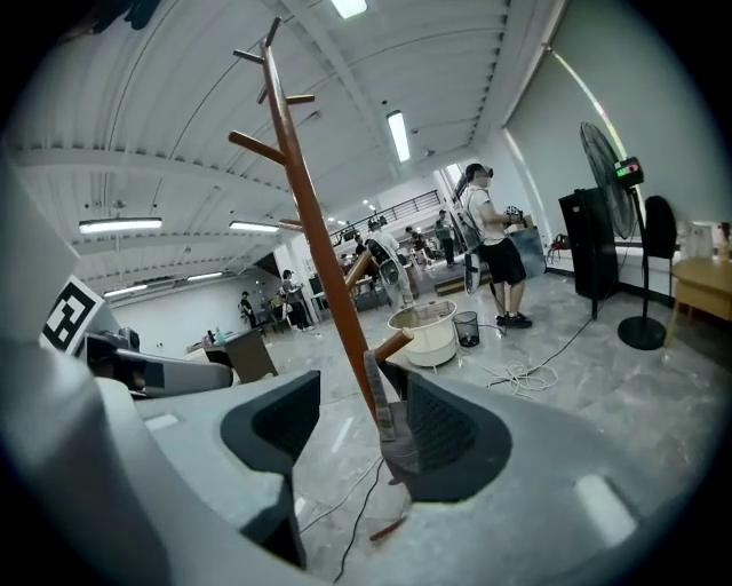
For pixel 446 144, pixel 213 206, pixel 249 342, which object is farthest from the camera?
pixel 446 144

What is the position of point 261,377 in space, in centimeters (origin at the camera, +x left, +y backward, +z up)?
(124.6, -183.4, -106.9)

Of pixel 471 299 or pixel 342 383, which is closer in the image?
pixel 342 383

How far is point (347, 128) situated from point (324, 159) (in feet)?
2.179

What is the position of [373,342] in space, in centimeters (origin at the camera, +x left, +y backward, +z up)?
(-14.7, -229.0, -71.0)

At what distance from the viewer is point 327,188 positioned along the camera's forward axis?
10.736ft

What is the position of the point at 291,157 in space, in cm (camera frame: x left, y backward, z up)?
(10.3, -20.4, 19.2)

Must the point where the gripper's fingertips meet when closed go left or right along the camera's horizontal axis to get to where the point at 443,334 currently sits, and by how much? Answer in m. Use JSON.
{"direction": "right", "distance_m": 0.634}

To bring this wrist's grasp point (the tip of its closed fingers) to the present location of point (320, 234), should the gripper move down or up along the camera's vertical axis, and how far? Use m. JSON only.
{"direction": "up", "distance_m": 0.127}

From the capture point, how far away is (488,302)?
205.5 cm

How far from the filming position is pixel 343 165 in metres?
2.660

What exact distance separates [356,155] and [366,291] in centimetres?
295.7

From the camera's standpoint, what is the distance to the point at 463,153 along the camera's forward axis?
2864mm

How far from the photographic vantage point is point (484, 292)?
8.039ft

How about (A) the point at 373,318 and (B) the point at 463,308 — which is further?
(A) the point at 373,318

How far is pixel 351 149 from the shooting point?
2.288 meters

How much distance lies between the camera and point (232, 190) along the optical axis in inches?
83.57

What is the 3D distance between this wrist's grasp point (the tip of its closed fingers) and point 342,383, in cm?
170.5

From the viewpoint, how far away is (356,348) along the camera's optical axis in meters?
0.228

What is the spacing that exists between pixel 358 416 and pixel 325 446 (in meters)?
0.317

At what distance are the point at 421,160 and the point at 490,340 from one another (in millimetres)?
3728

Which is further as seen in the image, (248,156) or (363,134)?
(363,134)

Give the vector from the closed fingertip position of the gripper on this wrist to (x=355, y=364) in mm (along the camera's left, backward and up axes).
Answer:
(3, -125, -51)

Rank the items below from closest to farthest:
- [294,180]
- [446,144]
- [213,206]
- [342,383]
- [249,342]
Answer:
1. [294,180]
2. [342,383]
3. [249,342]
4. [213,206]
5. [446,144]

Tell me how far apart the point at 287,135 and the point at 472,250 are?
1.690 meters

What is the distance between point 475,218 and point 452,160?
290.1 cm

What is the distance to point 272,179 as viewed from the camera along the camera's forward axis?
2327 mm
